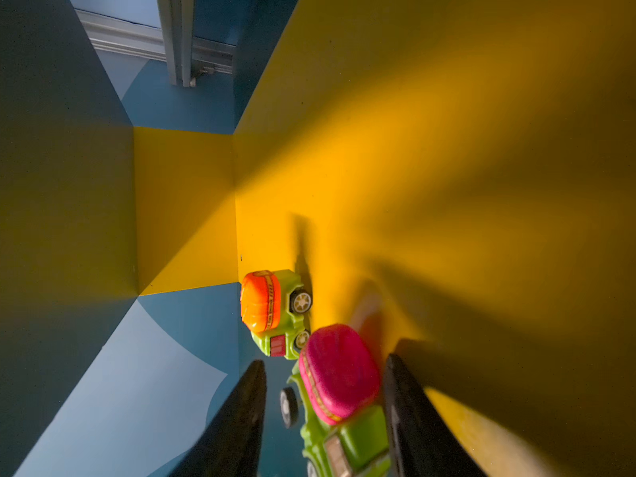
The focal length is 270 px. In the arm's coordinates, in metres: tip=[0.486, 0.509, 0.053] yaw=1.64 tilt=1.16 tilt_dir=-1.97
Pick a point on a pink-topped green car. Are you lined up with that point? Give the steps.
Pink-topped green car: pixel (339, 372)
Spot straight below the gripper: (323, 376)
Offset right in the picture ≈ 0.002 m
Offset up in the picture ≈ 0.002 m
Picture right, in the arm's axes = (cos(yaw), sin(yaw)) = (cos(1.64), sin(1.64)) = (-0.069, 0.998)
Picture up, in the arm's axes = (-sin(yaw), cos(yaw)) = (-0.998, -0.069)
Move = offset right × picture right + offset up × picture up = 0.002 × (-0.069, 0.998) + 0.002 × (-0.998, -0.069) = (-0.002, 0.002) m
Goal = tip + move = (0.486, 0.509) + (-0.002, 0.002) = (0.484, 0.511) m
Distance to move = √((-0.002)² + 0.002²) = 0.003 m
Lined up (within 0.02 m)? 0.003 < 0.02, so yes
